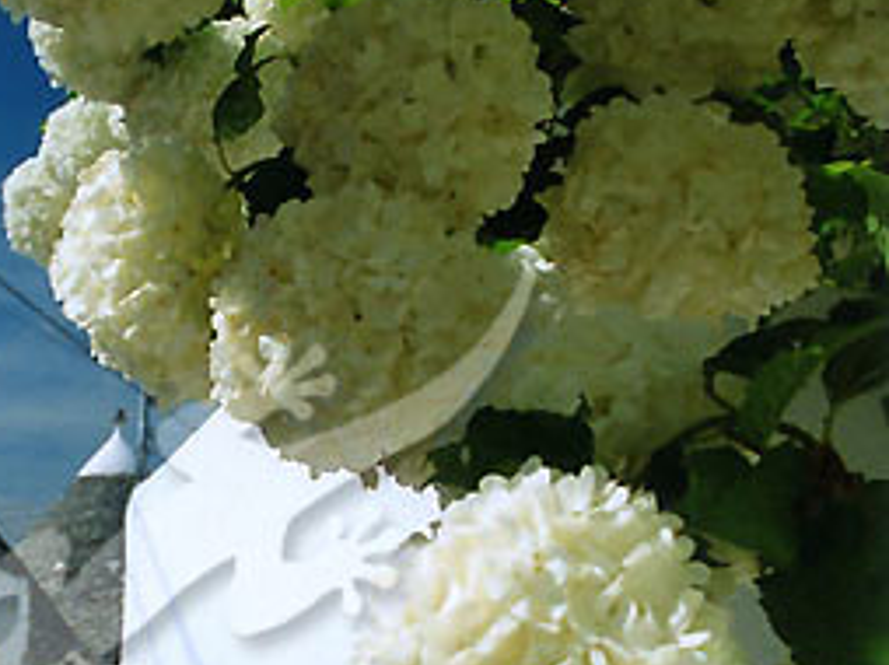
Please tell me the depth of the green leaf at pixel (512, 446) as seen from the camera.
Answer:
approx. 52.3 centimeters
